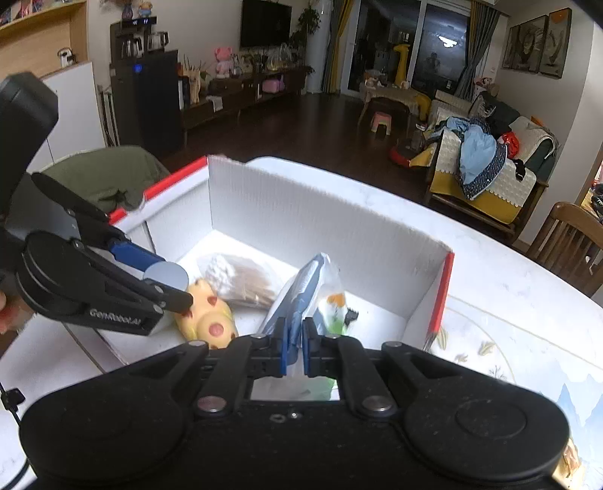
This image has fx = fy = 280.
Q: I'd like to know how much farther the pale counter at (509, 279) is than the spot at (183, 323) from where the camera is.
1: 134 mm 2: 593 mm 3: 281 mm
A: 1
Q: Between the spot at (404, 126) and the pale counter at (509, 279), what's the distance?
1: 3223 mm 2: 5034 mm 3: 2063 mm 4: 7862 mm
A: 1
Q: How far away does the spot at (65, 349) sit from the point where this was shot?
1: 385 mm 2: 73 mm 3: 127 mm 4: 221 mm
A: 4
